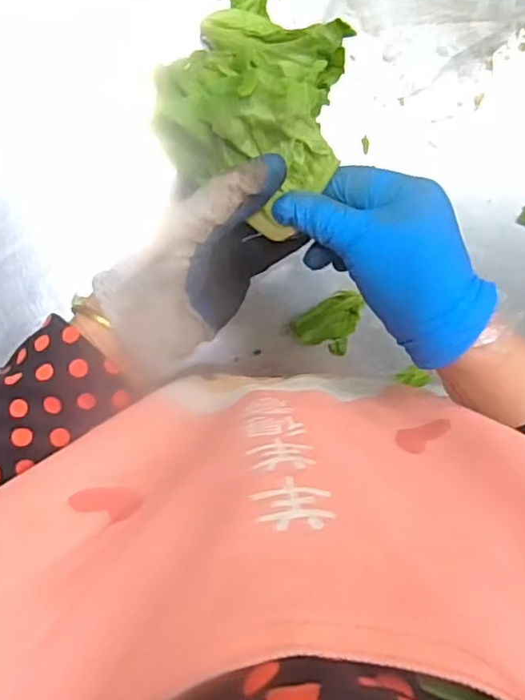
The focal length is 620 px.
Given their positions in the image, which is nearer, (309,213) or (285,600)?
(285,600)

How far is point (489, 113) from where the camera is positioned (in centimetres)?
53.5

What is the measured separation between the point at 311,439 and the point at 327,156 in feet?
0.53

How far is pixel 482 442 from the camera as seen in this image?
0.30 meters

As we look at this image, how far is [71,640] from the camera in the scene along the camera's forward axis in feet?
0.62

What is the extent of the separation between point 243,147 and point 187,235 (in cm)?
5.4

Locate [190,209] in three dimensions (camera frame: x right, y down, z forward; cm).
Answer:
(-3.8, -7.3, 31.6)

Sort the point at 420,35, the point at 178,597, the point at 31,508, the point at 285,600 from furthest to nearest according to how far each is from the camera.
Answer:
the point at 420,35
the point at 31,508
the point at 178,597
the point at 285,600

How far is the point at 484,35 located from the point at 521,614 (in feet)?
1.62

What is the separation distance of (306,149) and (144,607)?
234mm

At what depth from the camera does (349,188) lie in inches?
12.94

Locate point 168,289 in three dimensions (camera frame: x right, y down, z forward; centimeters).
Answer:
(-5.0, -3.3, 32.8)

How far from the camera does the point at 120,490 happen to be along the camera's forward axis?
10.52 inches

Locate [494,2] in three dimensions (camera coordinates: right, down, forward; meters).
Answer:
(0.201, -0.301, 0.507)

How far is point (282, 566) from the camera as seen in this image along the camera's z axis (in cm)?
17.2

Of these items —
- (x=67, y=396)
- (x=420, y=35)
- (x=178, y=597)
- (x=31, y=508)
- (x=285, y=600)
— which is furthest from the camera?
(x=420, y=35)

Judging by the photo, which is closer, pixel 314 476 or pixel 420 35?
pixel 314 476

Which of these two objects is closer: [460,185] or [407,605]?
[407,605]

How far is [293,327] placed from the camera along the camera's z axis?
0.53m

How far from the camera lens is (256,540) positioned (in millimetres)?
187

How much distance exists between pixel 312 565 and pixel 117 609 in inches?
2.48

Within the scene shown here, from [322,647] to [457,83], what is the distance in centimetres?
50.5

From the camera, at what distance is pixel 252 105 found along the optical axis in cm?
30.3
